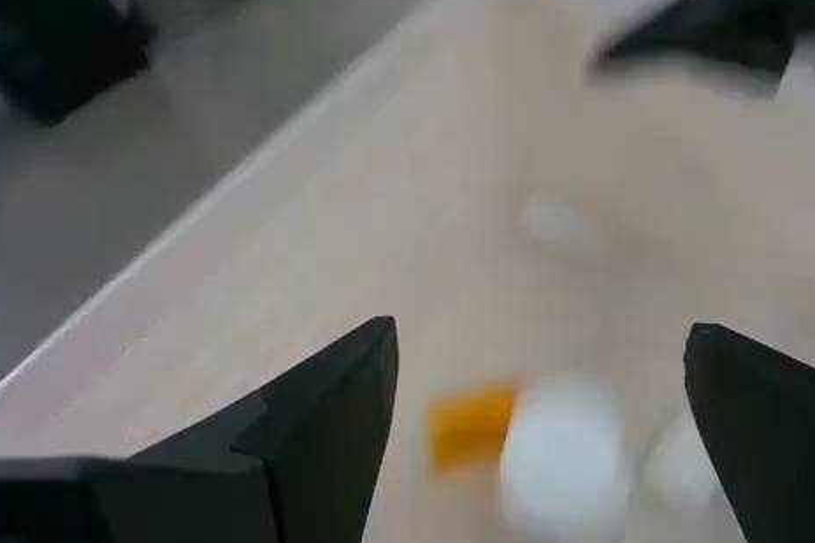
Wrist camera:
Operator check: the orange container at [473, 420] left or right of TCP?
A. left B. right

A

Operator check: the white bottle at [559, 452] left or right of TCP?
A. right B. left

A

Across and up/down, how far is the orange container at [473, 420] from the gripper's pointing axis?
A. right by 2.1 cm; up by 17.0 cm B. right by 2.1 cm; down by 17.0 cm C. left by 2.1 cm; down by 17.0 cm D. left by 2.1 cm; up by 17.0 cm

C

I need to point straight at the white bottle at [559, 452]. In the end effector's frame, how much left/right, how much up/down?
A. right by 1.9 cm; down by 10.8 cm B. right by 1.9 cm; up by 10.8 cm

A

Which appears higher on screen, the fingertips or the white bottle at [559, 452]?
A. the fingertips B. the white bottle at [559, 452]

A

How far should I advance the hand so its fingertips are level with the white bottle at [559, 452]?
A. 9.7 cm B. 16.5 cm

A

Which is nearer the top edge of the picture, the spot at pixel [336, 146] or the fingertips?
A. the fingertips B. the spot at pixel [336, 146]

B

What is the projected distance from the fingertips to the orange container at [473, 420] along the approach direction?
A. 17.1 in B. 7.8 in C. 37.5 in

B

